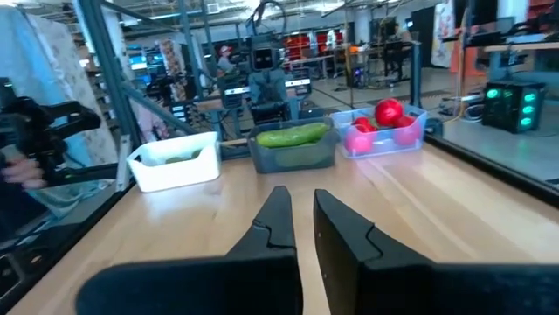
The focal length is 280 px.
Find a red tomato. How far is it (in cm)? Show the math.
Location: (389, 109)
Edges: (376, 121), (398, 101)
Size in pixels = sqrt((398 - 376)^2 + (121 - 101)^2) = 30 px
Physical size: about 6.9 cm
Depth = focal length * physical size / size in pixels = 280 * 6.9 / 30 = 64.4 cm
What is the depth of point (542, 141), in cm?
275.5
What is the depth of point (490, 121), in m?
3.41
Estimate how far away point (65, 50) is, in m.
2.37
